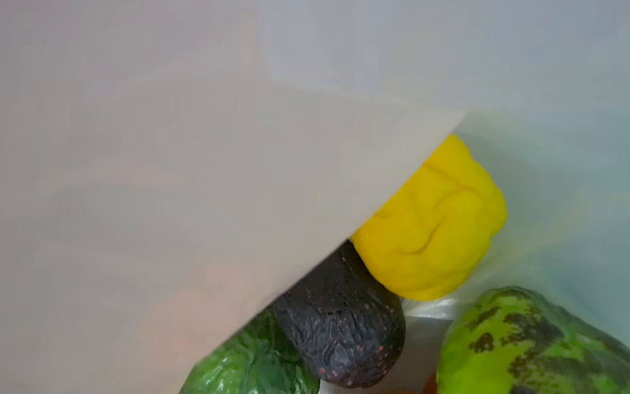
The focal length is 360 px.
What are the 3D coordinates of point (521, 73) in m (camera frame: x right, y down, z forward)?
(0.110, -0.061, 0.186)

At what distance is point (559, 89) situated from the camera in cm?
17.9

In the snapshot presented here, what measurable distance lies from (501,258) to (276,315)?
11.8cm

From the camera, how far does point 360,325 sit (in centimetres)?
14.8

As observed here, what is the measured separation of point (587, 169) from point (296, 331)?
0.160m

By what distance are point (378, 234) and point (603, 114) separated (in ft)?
0.432

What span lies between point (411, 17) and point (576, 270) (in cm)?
15.5

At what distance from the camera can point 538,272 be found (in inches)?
6.88

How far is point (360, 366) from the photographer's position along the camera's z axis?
149mm

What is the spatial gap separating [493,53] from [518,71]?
0.016 metres

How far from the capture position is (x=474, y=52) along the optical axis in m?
0.194

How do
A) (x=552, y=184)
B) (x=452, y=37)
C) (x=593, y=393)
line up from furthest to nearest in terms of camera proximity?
(x=452, y=37), (x=552, y=184), (x=593, y=393)

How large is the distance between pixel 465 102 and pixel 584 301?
0.111 meters

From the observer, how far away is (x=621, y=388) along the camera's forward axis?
110 mm

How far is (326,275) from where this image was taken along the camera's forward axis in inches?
6.00

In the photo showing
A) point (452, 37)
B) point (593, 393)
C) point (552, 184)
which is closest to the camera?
point (593, 393)

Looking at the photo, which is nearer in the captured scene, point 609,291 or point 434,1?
point 609,291

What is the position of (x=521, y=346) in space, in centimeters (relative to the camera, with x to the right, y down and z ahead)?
(7.4, 5.0, 12.4)

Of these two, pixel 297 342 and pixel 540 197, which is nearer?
pixel 297 342

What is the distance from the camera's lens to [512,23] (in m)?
0.189

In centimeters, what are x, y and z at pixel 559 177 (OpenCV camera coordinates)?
(12.4, -0.9, 17.6)

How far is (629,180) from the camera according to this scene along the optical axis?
0.545 feet
